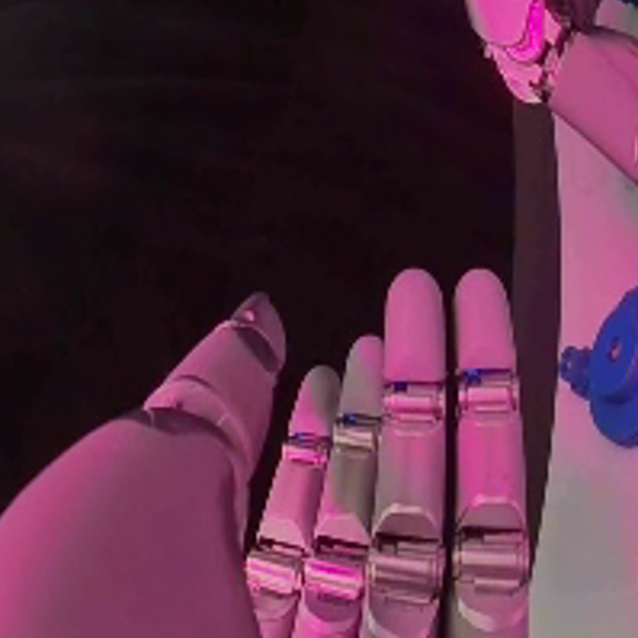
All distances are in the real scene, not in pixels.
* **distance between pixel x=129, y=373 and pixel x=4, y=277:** 30 centimeters.
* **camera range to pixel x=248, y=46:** 78 centimeters.
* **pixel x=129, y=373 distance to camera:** 55 centimeters.
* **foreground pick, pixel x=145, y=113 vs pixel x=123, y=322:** Pixel x=123, y=322.
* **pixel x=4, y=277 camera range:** 61 centimeters.
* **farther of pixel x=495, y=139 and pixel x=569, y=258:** Pixel x=495, y=139.
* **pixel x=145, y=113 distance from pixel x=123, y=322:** 34 centimeters.
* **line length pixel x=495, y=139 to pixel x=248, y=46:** 43 centimeters.
